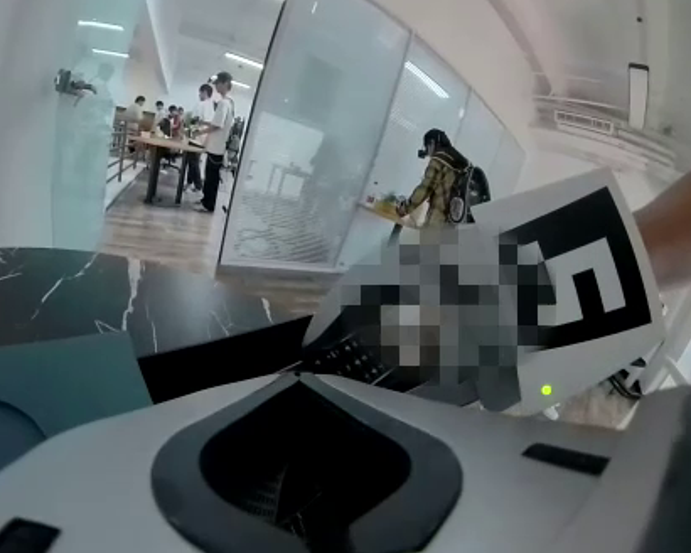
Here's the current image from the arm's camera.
Prompt: Give me the range from the camera to point <133, 176>.
(A) 593 cm (B) 277 cm (C) 60 cm (D) 129 cm
Response: B

Prompt: Give me the range from the camera to point <378, 91>.
(A) 181 cm (B) 117 cm
Response: A

Prompt: Give me the range from the camera to point <208, 252>.
(A) 111 cm (B) 203 cm
Response: B

